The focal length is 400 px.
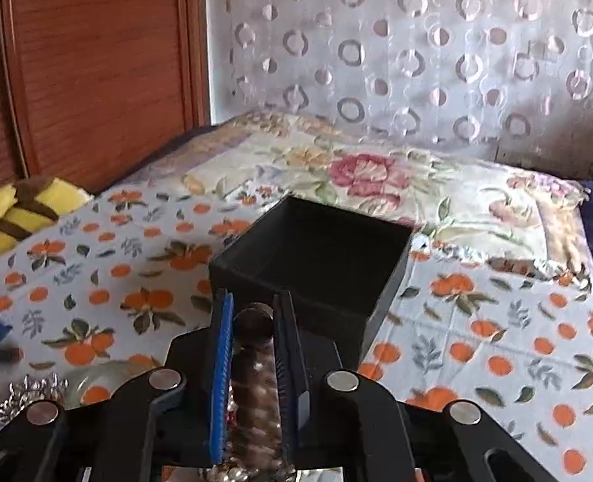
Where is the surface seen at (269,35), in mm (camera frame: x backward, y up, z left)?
(-2049, 1170, 135)

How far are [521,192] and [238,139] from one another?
96.8cm

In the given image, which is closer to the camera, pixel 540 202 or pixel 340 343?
pixel 340 343

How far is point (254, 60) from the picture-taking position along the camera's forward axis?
2164mm

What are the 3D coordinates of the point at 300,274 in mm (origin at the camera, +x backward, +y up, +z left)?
(-369, -31, -4)

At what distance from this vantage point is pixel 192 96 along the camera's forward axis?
1.395m

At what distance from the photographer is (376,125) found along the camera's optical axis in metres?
2.118

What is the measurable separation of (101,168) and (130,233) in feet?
2.555

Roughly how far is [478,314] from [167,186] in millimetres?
816

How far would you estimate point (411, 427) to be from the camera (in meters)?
0.076

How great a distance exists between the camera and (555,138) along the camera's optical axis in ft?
5.655

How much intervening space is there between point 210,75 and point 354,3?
1.021 metres

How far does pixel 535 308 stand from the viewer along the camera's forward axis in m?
0.325

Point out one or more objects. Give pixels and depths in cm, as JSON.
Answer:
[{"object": "orange-print bedspread", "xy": [544, 370], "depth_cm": 26.6}]

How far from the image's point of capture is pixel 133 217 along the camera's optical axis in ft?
1.468

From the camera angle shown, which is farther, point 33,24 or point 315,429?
point 33,24

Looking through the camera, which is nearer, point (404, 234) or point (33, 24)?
point (404, 234)

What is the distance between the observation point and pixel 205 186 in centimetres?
102.2
